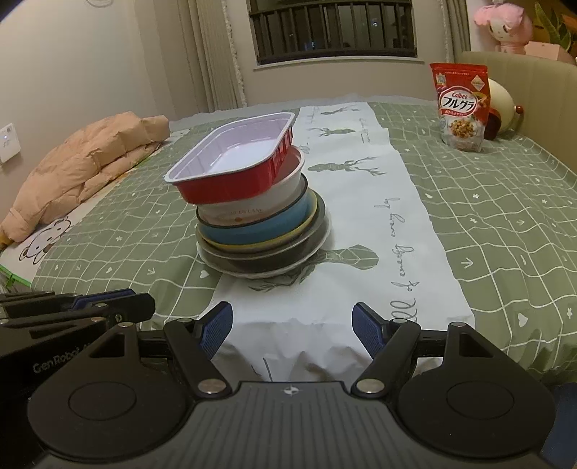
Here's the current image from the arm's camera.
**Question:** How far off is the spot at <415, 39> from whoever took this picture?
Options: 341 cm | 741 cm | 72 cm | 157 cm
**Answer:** 157 cm

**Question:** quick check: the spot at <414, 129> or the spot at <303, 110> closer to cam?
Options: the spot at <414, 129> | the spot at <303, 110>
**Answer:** the spot at <414, 129>

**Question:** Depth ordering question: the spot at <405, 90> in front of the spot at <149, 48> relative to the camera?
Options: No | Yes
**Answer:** No

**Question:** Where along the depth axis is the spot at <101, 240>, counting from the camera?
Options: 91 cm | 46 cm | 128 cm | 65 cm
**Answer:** 46 cm

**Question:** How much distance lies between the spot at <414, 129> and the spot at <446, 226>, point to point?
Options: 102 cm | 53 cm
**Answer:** 53 cm

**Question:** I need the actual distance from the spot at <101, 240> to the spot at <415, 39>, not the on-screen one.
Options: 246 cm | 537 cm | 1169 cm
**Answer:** 246 cm

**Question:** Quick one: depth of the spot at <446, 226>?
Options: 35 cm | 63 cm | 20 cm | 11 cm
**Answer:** 35 cm

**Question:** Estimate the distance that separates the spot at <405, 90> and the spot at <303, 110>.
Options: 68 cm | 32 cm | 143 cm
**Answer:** 143 cm

